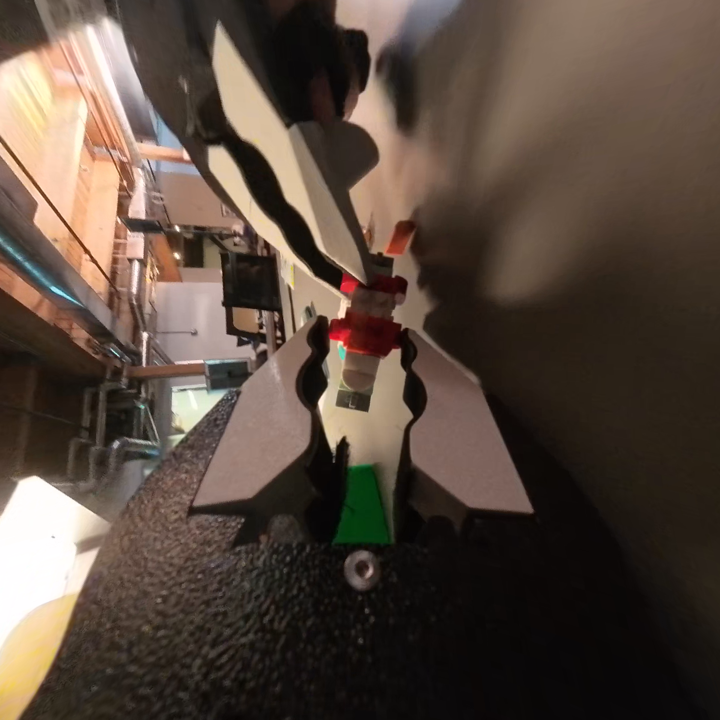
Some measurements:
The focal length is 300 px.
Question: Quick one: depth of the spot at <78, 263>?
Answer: 4.22 metres

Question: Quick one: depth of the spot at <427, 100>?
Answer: 0.13 metres

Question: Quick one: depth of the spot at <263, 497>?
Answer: 0.06 metres

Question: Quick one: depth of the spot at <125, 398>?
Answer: 4.82 metres

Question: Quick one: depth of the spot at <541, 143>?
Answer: 0.09 metres

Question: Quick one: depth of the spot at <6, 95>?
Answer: 3.52 metres

